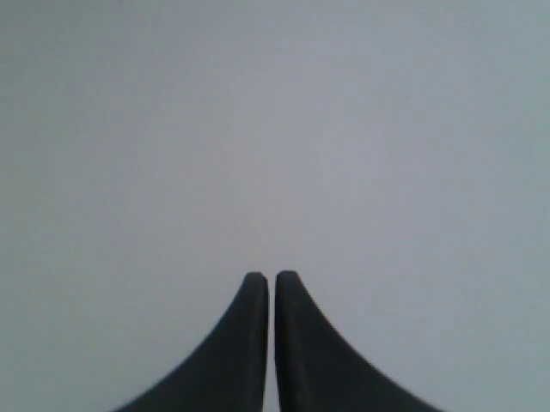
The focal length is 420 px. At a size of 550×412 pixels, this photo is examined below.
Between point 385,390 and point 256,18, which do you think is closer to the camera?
point 385,390

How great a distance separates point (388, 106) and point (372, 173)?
0.066 meters

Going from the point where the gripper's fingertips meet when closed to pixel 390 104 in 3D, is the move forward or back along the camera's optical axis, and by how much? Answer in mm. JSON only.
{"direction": "forward", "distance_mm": 266}

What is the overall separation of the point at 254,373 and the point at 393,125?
1.122 ft

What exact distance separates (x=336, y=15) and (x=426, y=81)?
10.4 centimetres

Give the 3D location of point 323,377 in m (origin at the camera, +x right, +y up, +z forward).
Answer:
(0.008, -0.030, 0.068)

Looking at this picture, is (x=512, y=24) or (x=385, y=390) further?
(x=512, y=24)

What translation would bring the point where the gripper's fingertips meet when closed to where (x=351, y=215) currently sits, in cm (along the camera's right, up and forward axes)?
(6.7, 0.9, 24.6)

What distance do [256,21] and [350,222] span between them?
0.205 meters

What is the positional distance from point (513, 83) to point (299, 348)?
1.316ft

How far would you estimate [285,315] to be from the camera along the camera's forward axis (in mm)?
91

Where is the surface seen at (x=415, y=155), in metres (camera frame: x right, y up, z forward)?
(0.126, 0.029, 0.378)

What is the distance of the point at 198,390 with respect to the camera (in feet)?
0.209

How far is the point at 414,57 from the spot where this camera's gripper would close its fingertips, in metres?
0.341

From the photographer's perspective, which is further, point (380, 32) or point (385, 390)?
point (380, 32)

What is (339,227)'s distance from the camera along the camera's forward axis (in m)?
0.364

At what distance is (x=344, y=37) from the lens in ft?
1.302

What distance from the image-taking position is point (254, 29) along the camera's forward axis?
0.395 meters

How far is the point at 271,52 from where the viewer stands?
0.391m

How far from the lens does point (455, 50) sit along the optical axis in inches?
15.65

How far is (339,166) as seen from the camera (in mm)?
374

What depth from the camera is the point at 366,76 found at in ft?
1.281

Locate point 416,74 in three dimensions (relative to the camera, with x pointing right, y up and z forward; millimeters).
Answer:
(131, 105, 392)

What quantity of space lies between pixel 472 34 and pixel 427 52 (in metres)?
0.047
